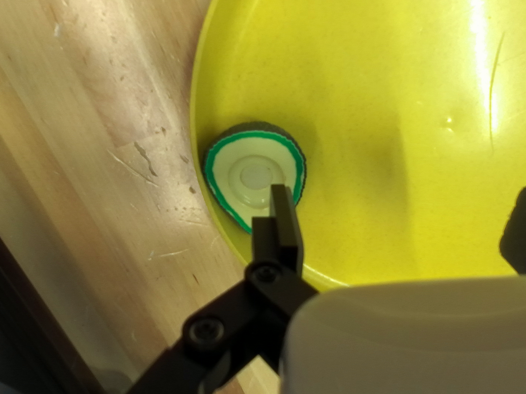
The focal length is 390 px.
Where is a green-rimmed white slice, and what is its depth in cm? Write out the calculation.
Position in the image: (254, 159)
Opposite edges: (214, 196), (297, 144)
Apparent size = √((297 − 214)² + (196 − 144)²) = 98 px
True size ≈ 4.9 cm
Distance = focal length × true size ÷ apparent size = 390 × 4.9 ÷ 98 = 19.5 cm
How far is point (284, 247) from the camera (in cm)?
10.8
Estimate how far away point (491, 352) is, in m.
0.06
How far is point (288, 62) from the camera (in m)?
0.18
